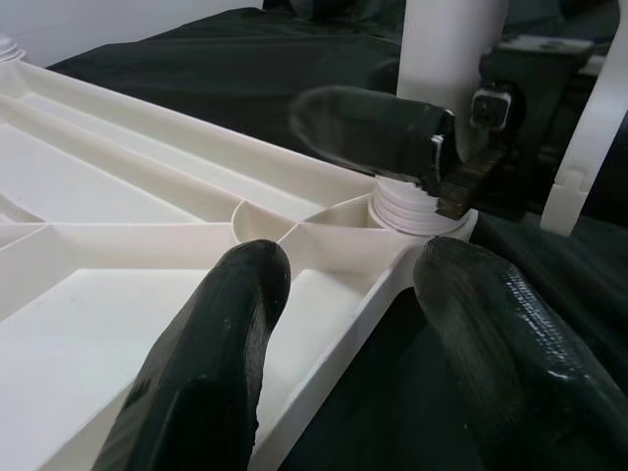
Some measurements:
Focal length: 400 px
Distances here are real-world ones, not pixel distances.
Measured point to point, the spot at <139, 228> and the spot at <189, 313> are 11.2 cm apart.
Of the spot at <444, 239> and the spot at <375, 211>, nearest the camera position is the spot at <444, 239>.
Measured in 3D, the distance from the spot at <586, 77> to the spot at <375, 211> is 8.3 cm.
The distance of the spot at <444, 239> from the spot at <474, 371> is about 3.4 cm.
